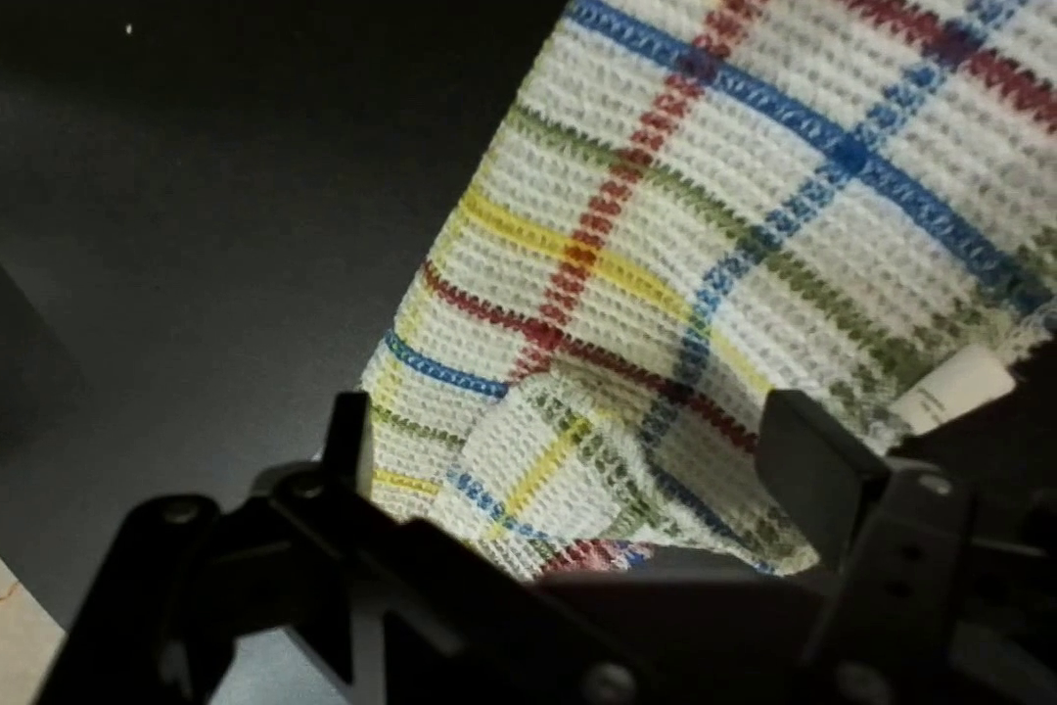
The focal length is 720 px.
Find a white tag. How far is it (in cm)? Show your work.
Position in the image: (955, 391)
Edges: (900, 418), (1000, 361)
Size in pixels = sqrt((1000 - 900)^2 + (418 - 361)^2) = 115 px
True size ≈ 2.4 cm
Depth = focal length * true size / size in pixels = 720 * 2.4 / 115 = 15.0 cm
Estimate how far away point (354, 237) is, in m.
0.27
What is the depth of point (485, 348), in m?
0.23
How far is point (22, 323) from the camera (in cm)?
42.7
